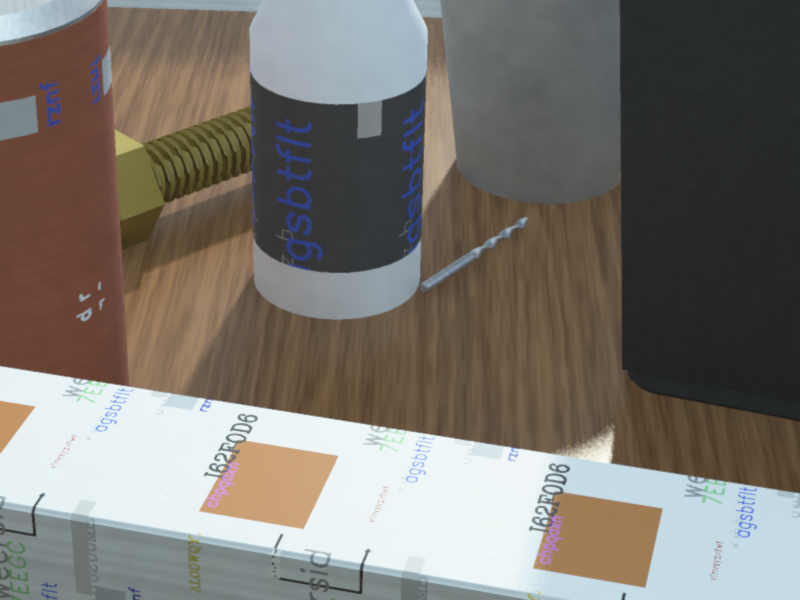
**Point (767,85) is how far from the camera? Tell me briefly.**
16.3 in.

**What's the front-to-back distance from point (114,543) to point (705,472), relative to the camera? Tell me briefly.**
By about 6.6 in.

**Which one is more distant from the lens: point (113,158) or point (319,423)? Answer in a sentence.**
Point (113,158) sits farther back.

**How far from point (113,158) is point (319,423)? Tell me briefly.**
Looks like 5.4 in.

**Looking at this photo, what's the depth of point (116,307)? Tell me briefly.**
18.4 in or so.

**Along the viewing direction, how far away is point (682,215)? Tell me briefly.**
Estimated at 17.9 in.

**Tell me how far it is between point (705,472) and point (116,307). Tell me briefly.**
Close to 6.0 in.

